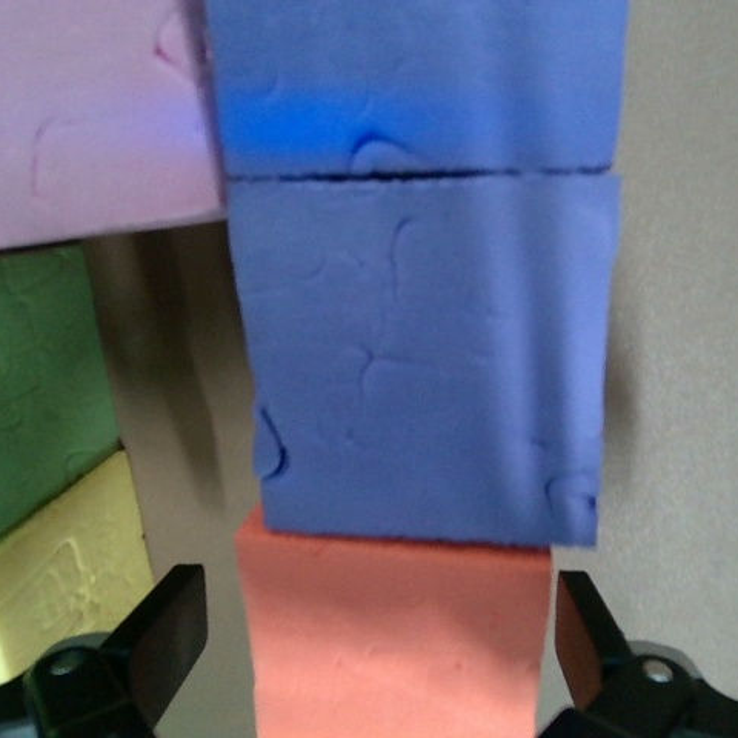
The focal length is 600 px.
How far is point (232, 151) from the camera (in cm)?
8.9
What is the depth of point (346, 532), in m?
0.11
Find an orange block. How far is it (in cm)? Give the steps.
Pixel: (402, 648)
Endpoints: (248, 621), (546, 621)
Size in pixels = 546 - 248 = 298 px
Physical size ≈ 5.9 cm
Distance = focal length * physical size / size in pixels = 600 * 5.9 / 298 = 11.9 cm
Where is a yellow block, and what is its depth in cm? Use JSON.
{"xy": [31, 591], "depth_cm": 13.7}
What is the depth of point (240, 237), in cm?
9.4
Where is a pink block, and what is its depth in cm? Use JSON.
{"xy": [63, 125], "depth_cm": 9.1}
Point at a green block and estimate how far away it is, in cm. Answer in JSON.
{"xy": [0, 400], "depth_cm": 13.0}
